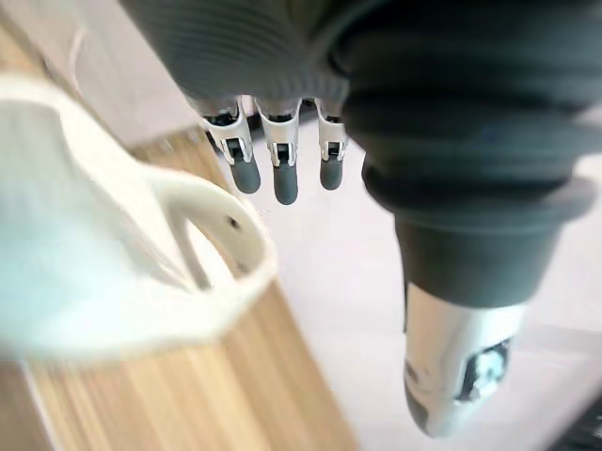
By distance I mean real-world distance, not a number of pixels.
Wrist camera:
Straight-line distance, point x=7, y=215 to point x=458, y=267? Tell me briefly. The distance is about 15.2 centimeters.
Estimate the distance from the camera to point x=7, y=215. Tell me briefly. 10.5 centimeters, roughly.
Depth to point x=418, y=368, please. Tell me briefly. 7.5 centimeters, roughly.
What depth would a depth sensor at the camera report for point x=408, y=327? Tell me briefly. Point x=408, y=327 sits about 7.5 centimeters away.
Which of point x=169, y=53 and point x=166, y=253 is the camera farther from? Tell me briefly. Point x=166, y=253 is further.
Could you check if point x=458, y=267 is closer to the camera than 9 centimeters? Yes
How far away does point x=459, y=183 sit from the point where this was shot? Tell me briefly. Its depth is about 5.0 centimeters.
